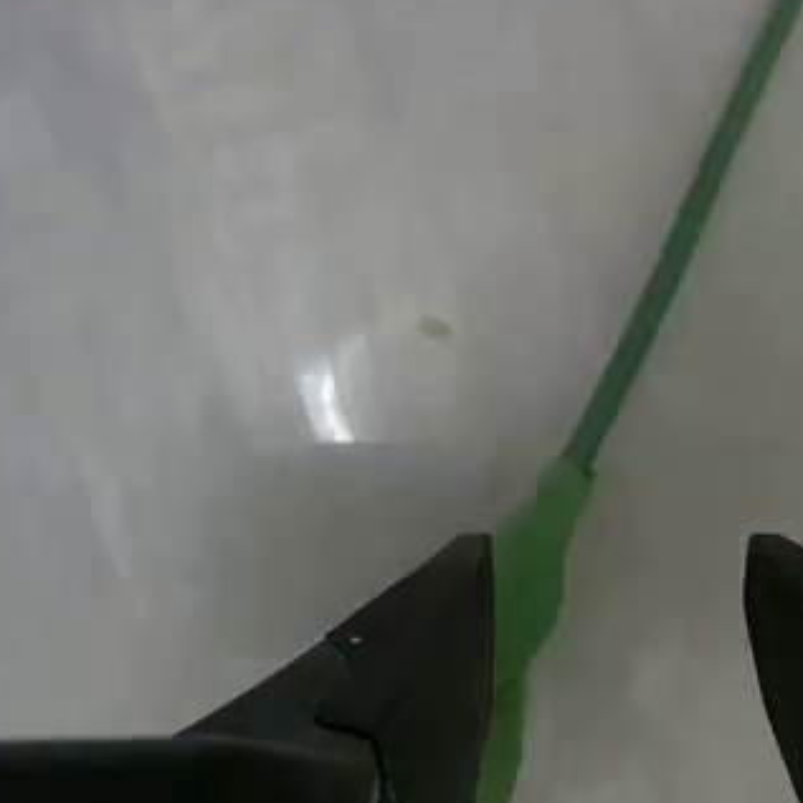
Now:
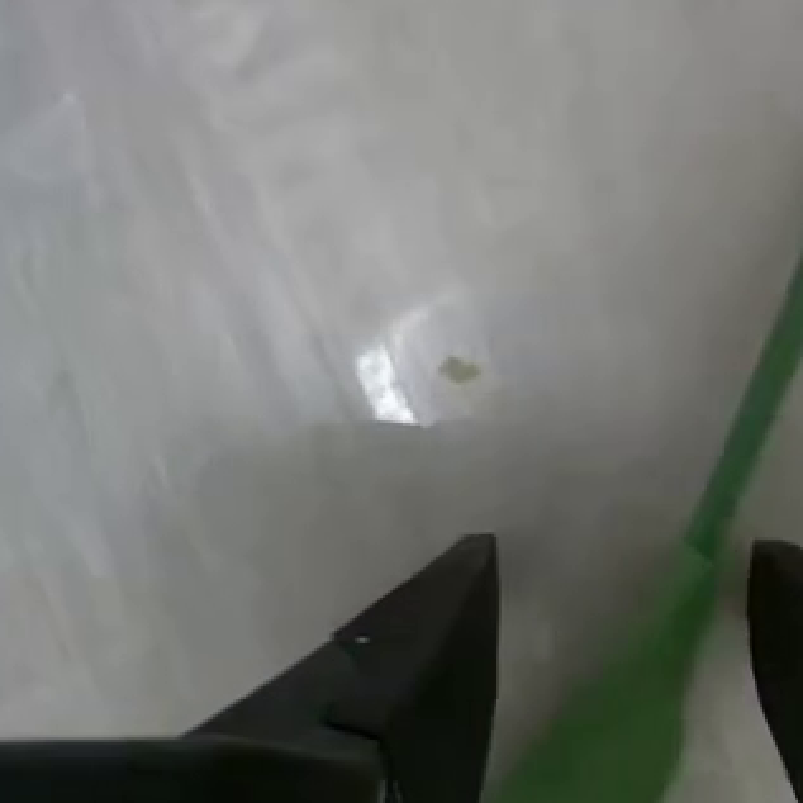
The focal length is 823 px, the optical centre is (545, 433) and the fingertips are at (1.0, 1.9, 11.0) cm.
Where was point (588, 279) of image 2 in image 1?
[526, 288]
